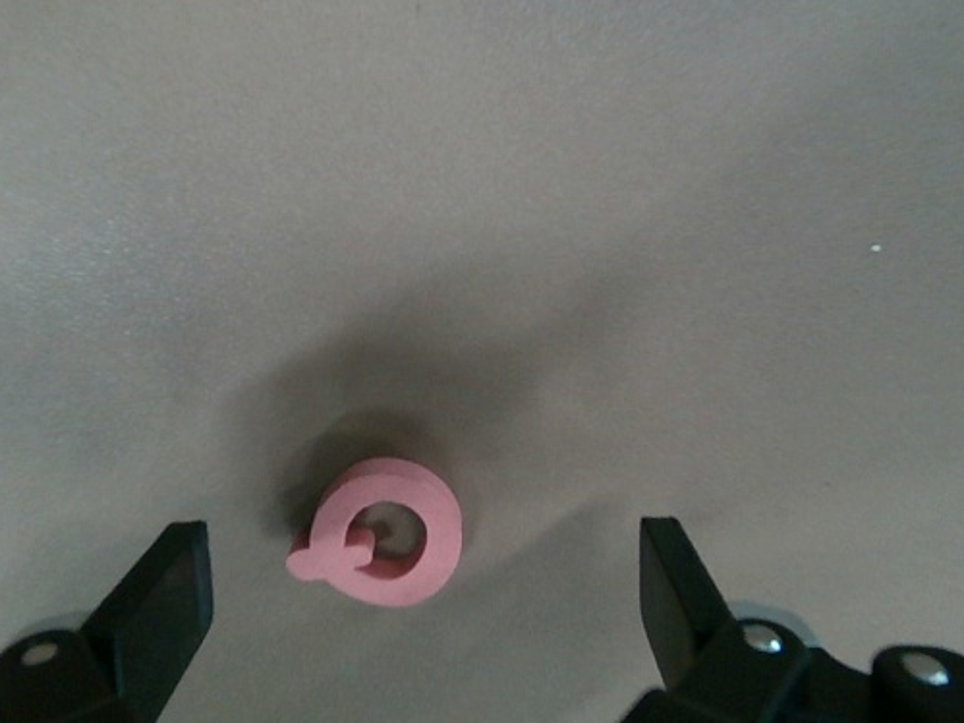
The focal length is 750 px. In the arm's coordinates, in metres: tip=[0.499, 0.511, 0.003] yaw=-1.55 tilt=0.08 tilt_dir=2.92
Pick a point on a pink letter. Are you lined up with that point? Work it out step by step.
Pink letter: pixel (379, 530)
Going straight down, the gripper lands at: (424, 534)
Error right in the picture ≈ -0.010 m
Error up in the picture ≈ 0.000 m
Picture right, in the arm's axes = (cos(yaw), sin(yaw)) = (cos(-1.55), sin(-1.55)) = (0.021, -1.000)
Picture up, in the arm's axes = (-sin(yaw), cos(yaw)) = (1.000, 0.021)
Move = error right · picture right + error up · picture up = -0.010 · (0.021, -1.000) + 0.000 · (1.000, 0.021) = (0.000, 0.010) m
Goal = tip + move = (0.499, 0.511) + (0.000, 0.010) = (0.499, 0.521) m
Length of the move = √(0.000² + 0.010²) = 0.010 m
Lined up (within 0.02 m)? 0.010 < 0.02, so yes
